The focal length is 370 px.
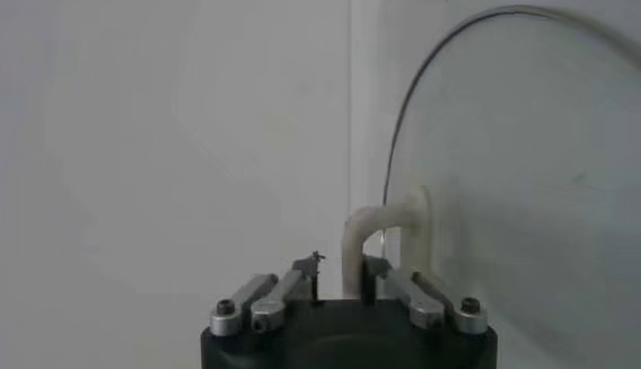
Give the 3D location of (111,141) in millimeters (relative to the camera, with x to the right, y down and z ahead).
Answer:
(-259, -53, 453)

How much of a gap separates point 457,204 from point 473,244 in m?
0.027

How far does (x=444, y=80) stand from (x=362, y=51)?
21.4cm

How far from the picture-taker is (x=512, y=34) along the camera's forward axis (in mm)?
169

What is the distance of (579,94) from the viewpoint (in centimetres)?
13.5

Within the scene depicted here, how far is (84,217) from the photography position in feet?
1.514

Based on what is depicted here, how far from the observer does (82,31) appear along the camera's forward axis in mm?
428

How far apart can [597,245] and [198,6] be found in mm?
470

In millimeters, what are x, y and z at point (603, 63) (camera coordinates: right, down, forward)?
(97, -41, 126)

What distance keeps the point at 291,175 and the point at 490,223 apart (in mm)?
341

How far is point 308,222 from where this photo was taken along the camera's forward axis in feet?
1.716

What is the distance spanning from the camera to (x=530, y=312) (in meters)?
0.165

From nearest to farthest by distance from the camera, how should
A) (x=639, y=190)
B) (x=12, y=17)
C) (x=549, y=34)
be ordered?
(x=639, y=190)
(x=549, y=34)
(x=12, y=17)

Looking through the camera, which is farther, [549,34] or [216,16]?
[216,16]

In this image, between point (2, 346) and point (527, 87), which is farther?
point (2, 346)

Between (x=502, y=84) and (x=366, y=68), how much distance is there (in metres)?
0.254

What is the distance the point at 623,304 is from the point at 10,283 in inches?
23.49

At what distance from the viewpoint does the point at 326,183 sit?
1.708 ft

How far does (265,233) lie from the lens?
1.685ft

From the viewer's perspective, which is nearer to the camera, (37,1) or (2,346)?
(37,1)

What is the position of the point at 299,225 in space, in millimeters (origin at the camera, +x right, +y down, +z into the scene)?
(-29, 57, 521)

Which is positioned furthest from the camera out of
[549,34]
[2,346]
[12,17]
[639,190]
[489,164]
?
[2,346]

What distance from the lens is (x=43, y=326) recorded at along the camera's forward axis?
0.474 m
